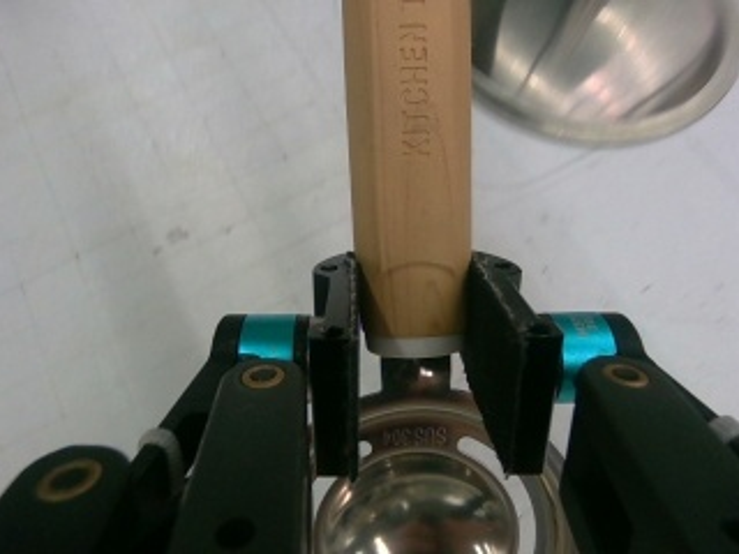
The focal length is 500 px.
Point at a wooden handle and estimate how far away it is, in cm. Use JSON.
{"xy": [405, 35], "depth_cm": 9.1}
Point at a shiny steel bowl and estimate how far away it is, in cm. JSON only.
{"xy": [606, 72], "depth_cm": 22.1}
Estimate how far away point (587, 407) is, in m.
0.065
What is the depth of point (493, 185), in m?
0.210
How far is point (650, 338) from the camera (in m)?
0.186
